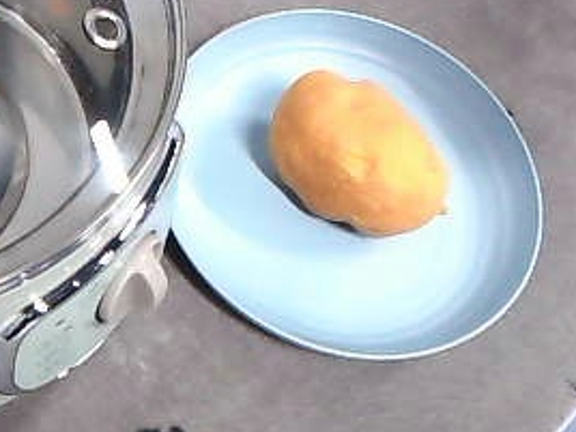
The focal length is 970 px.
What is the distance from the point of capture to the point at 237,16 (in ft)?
1.815

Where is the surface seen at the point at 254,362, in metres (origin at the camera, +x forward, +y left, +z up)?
(0.454, 0.015, -0.068)

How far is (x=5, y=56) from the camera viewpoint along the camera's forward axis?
0.432 meters

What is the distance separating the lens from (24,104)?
43.3cm

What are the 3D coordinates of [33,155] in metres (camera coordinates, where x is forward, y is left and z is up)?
(0.426, 0.113, 0.027)

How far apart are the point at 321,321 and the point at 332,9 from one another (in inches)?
7.83

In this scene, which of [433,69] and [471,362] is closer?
[471,362]

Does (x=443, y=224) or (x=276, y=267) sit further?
(x=443, y=224)

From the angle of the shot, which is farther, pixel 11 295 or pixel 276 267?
pixel 276 267

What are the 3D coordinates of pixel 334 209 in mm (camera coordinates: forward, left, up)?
(477, -22, 3)

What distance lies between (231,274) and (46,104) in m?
0.117

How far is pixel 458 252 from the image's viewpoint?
507 millimetres

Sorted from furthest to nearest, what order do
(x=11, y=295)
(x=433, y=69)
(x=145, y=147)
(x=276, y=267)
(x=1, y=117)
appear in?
1. (x=433, y=69)
2. (x=276, y=267)
3. (x=1, y=117)
4. (x=145, y=147)
5. (x=11, y=295)

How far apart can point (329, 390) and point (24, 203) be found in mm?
166

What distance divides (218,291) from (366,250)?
87mm

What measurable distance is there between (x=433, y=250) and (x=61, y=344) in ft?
0.730

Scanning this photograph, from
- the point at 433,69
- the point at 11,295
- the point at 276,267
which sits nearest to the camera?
the point at 11,295

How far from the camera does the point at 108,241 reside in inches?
12.90

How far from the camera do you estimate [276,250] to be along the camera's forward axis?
1.575 feet

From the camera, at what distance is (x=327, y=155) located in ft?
1.513

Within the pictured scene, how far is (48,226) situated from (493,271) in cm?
25.8

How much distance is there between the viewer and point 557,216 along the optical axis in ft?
1.787

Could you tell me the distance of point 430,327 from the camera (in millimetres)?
479
